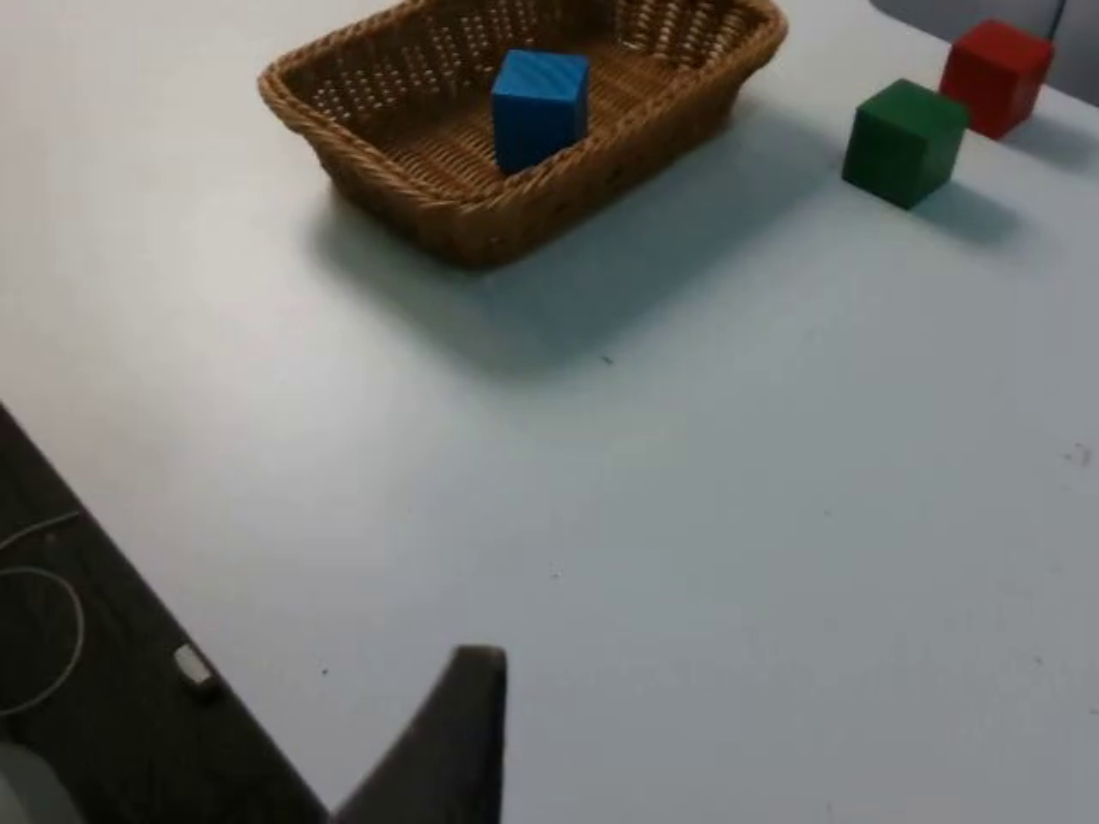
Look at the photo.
[request] Which way must the blue cube at (540, 93) move to reach the green cube at (910, 129), left or right?
[reply] right
[request] From what you can see, is the green cube at (910, 129) narrow enough to fit between fingers opened to 10 cm? Yes or no?
[reply] Yes.
[request] If you use the green cube at (910, 129) as a reference, is the brown woven wicker basket at (387, 95) on the left or the right in the photo?
[reply] left
